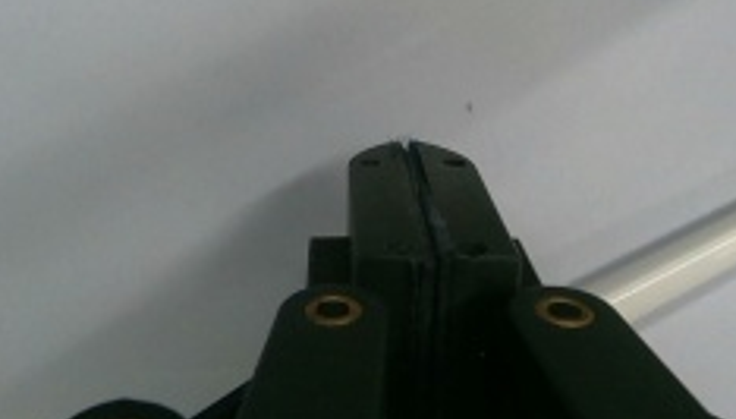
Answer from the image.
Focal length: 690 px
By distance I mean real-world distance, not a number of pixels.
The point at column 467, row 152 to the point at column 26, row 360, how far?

~0.083 meters

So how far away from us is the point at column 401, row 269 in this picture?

~0.077 meters

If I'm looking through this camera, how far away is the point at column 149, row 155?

~0.122 meters

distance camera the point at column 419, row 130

~0.125 meters

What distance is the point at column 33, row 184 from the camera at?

~0.120 meters

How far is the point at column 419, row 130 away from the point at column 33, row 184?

~0.070 meters

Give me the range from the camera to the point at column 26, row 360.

~0.112 meters

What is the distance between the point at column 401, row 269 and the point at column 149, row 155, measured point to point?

~0.065 meters

